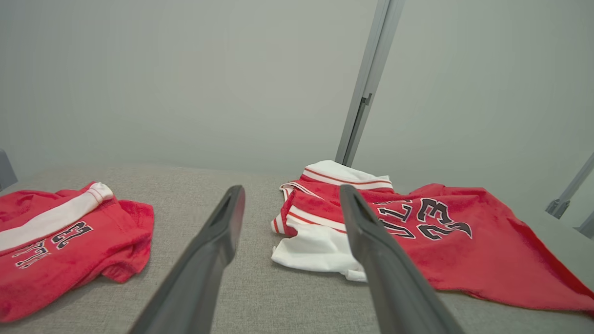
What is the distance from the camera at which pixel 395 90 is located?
0.673 meters

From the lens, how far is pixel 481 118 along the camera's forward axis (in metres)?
0.739

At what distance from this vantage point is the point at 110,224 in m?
0.247

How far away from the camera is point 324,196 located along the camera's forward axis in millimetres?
385

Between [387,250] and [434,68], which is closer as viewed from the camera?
[387,250]

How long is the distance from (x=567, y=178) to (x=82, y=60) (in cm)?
162.3

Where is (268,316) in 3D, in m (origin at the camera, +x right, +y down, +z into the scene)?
(-0.024, 0.128, 0.210)

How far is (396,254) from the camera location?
2.69 inches

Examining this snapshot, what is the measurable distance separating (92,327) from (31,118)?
66.6 cm

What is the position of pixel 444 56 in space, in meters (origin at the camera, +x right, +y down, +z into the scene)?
(0.401, -0.299, 0.637)

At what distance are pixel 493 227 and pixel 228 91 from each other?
23.89 inches

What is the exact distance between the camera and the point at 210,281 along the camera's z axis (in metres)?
0.070

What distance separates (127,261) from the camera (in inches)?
8.31

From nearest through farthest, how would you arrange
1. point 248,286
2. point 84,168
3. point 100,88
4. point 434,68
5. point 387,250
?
point 387,250 < point 248,286 < point 84,168 < point 100,88 < point 434,68

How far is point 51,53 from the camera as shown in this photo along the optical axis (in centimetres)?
49.7

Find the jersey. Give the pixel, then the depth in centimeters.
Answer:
(443, 251), 29.7 centimeters

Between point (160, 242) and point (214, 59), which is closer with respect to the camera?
point (160, 242)

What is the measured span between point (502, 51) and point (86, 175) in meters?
0.998
